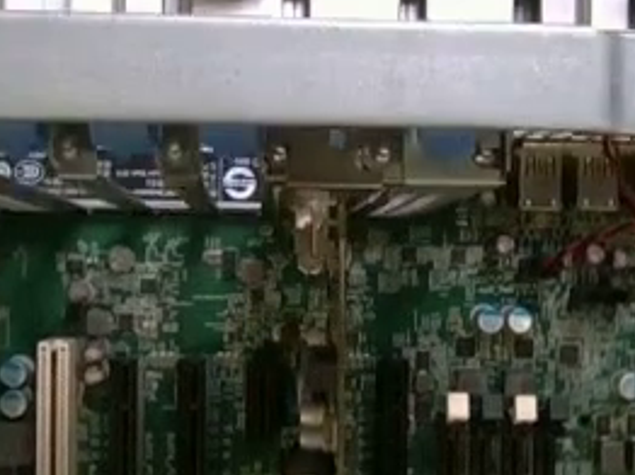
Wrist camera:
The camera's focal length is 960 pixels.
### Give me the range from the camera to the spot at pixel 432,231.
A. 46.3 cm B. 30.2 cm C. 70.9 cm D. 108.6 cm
B.

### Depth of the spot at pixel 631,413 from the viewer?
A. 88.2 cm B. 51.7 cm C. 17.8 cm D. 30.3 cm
D.

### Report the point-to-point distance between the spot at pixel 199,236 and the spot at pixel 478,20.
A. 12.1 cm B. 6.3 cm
A.

